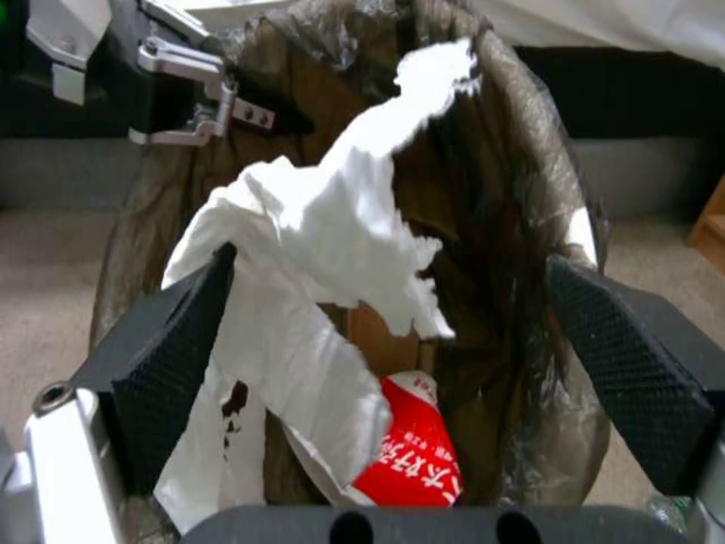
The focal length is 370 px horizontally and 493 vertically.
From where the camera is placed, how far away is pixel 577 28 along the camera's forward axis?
1.995ft

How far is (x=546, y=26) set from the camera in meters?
0.600

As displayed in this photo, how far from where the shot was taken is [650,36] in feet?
2.041

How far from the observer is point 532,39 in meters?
0.610

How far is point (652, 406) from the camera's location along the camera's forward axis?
0.261ft

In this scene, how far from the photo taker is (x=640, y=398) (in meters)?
0.083

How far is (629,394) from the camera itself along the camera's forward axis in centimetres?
8.6

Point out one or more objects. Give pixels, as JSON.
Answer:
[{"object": "trash bin", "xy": [521, 250]}, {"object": "red-and-white cup", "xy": [412, 460]}]

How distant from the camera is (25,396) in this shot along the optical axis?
56.2 cm
